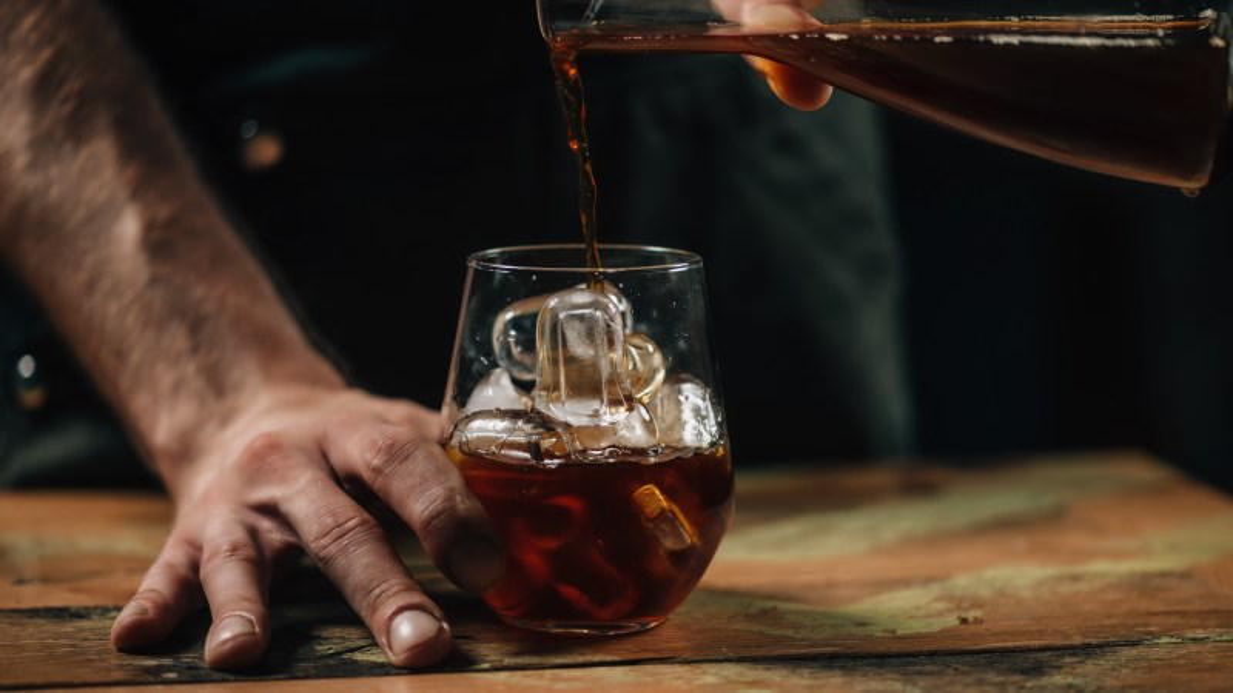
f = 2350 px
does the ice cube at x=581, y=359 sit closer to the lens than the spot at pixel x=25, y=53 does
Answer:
yes
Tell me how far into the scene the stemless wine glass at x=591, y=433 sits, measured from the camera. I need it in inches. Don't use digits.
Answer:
twenty-six inches
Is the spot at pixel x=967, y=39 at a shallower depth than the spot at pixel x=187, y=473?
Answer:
yes
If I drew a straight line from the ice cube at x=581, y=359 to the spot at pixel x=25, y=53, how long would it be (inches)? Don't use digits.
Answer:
twelve inches
